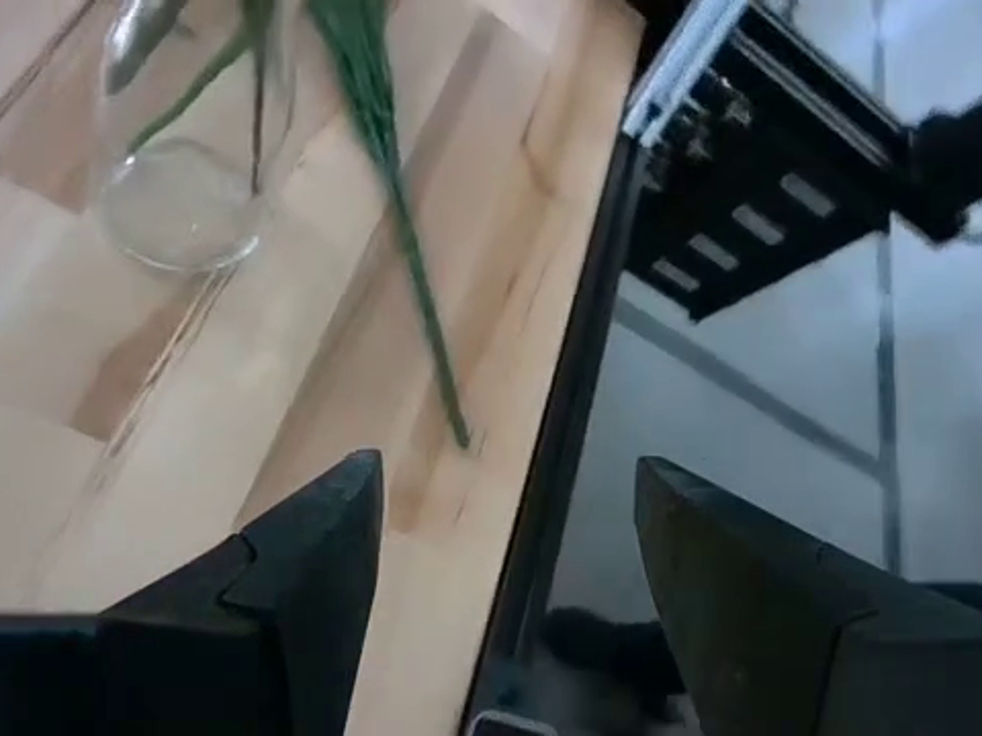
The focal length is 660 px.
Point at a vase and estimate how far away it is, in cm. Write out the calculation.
Pixel: (197, 78)
Endpoints: (98, 123), (284, 141)
Span in pixels = √((284 − 98)² + (141 − 123)²) = 187 px
Physical span ≈ 6.4 cm
Distance = focal length × physical span / span in pixels = 660 × 6.4 / 187 = 22.6 cm
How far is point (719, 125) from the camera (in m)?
0.46
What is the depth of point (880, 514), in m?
1.76
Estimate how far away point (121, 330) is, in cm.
20.9
